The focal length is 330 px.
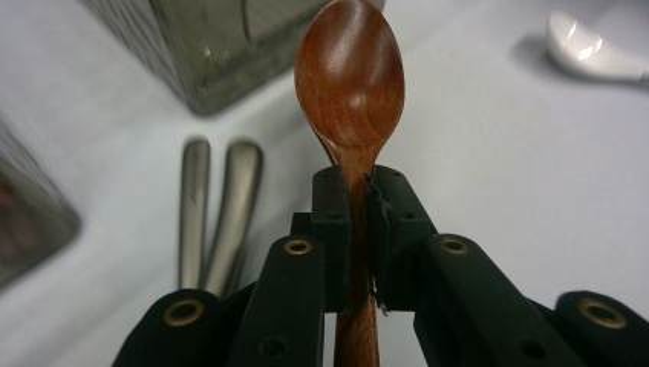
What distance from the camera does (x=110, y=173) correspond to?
156mm

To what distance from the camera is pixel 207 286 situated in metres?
0.126

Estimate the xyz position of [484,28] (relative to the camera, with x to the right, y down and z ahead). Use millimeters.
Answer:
(116, -113, 239)

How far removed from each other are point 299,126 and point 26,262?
0.129 meters

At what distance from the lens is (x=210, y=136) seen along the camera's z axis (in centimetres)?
17.1

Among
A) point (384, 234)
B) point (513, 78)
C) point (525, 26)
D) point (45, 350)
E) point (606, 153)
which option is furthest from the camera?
point (525, 26)

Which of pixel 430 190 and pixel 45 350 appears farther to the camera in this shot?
pixel 430 190

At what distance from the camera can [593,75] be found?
0.708ft

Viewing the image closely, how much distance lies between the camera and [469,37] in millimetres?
232

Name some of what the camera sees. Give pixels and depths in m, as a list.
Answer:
- white ceramic spoon (590, 51): 0.213 m
- brown wooden spoon (349, 84): 0.109 m

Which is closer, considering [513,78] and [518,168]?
[518,168]

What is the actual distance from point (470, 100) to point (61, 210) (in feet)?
0.716

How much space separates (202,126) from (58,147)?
6.8 centimetres

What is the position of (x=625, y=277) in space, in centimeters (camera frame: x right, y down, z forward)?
(14.0, 4.3, 15.3)

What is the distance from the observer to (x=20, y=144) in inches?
6.26

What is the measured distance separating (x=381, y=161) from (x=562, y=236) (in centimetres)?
9.5

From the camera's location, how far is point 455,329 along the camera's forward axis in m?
0.055

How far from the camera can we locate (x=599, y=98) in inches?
8.37
